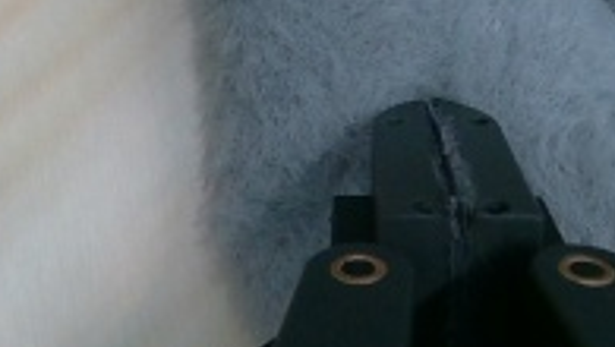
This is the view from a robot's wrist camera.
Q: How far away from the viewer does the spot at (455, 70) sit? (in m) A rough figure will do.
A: 0.11
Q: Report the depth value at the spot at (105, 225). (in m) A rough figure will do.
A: 0.12
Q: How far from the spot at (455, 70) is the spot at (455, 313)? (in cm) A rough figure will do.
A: 5
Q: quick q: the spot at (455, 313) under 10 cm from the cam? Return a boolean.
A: True
